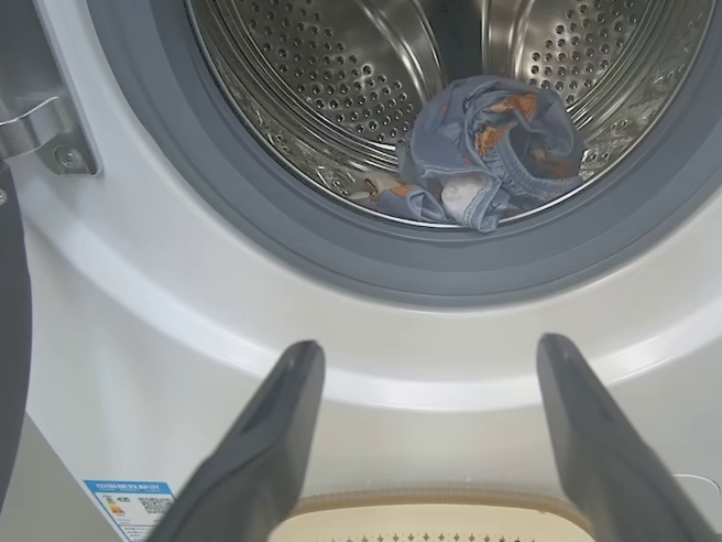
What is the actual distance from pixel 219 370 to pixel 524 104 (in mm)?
289

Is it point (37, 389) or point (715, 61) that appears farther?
point (37, 389)

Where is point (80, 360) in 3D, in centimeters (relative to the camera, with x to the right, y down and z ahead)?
(-16.4, 5.3, 34.2)

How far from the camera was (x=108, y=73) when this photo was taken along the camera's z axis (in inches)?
9.71

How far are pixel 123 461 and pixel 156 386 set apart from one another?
9.4 cm

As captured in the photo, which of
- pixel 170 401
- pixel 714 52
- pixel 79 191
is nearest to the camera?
pixel 714 52

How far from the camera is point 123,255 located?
30.8 cm

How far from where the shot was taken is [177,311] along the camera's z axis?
1.064ft

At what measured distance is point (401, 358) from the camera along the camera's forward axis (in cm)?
34.3

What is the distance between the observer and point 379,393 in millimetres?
350

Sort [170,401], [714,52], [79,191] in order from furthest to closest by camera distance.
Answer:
[170,401]
[79,191]
[714,52]

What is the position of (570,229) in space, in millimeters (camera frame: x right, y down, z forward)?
(121, -23, 294)

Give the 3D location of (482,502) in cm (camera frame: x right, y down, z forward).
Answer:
(8.7, 16.6, 37.5)

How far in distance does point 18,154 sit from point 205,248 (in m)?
0.093

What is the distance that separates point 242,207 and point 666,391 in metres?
0.282

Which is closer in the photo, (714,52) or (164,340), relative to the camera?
(714,52)

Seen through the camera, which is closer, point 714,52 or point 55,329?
point 714,52

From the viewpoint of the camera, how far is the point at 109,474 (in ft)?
1.376

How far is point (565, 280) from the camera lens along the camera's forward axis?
300mm

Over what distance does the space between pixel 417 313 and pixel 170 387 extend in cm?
16.0

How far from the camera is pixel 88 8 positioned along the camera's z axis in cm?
23.0

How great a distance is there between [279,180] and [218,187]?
0.137 ft

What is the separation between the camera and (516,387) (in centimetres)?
34.1
